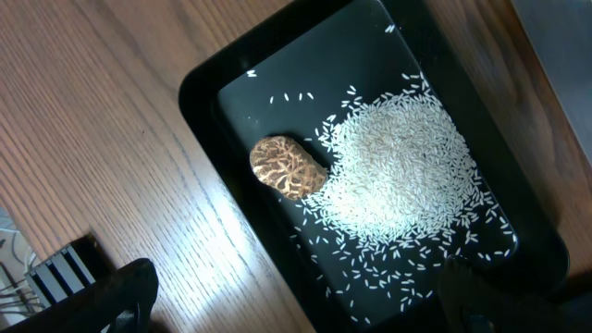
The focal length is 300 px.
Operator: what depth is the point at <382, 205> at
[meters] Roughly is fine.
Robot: 0.25
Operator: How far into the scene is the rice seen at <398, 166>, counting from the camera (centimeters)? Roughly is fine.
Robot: 25
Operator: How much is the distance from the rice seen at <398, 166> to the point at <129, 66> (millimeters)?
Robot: 252
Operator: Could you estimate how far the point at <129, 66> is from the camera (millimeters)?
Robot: 268
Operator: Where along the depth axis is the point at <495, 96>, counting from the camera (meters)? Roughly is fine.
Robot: 0.24
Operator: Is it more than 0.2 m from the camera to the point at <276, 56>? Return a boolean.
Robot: True
